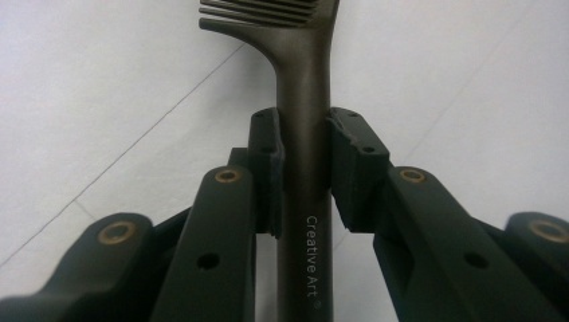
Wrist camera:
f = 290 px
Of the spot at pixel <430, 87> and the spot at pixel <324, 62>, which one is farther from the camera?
The spot at pixel <430, 87>.
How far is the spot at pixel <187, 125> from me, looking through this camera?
12.6 cm.
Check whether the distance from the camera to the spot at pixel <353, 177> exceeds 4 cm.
Yes.
